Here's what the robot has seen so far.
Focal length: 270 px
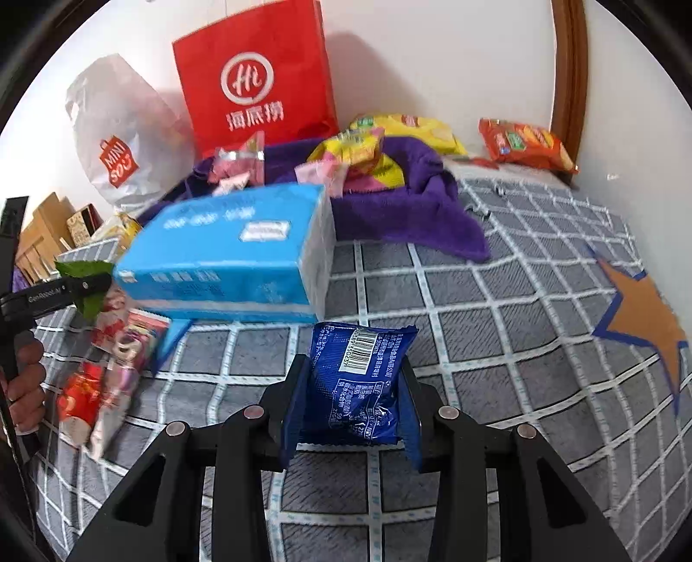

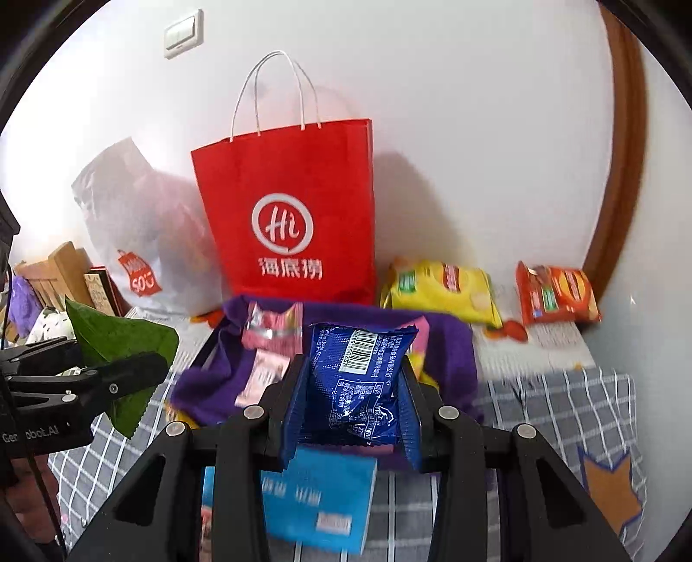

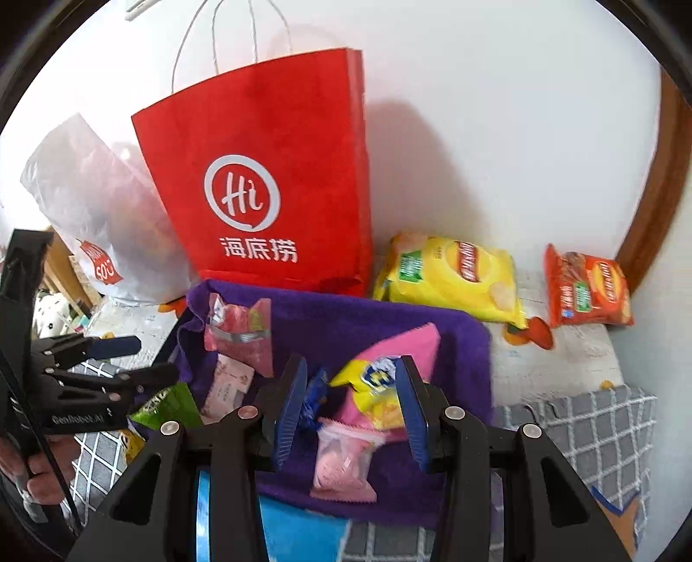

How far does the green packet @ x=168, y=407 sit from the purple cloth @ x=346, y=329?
Close to 20.1 cm.
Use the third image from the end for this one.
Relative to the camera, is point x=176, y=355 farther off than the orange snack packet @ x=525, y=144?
no
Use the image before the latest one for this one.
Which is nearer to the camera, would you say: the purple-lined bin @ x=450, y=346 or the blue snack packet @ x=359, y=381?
The blue snack packet is in front.
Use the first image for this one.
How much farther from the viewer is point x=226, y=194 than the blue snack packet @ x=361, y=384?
About 6.9 cm further away.
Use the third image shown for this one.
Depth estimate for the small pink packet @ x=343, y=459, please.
I'd say 17.5 cm.
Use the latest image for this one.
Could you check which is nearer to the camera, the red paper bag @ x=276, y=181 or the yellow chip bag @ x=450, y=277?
the red paper bag
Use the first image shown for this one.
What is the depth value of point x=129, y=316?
About 15.7 cm.
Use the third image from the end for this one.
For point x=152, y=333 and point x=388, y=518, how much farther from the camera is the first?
7.3 cm more distance.
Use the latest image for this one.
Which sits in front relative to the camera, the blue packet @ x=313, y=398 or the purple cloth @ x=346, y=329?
The blue packet is closer.
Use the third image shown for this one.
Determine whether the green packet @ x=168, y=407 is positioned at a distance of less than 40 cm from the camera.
yes
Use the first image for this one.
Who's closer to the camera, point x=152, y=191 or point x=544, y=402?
Closer: point x=544, y=402
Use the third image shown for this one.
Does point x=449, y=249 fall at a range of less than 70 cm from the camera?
yes
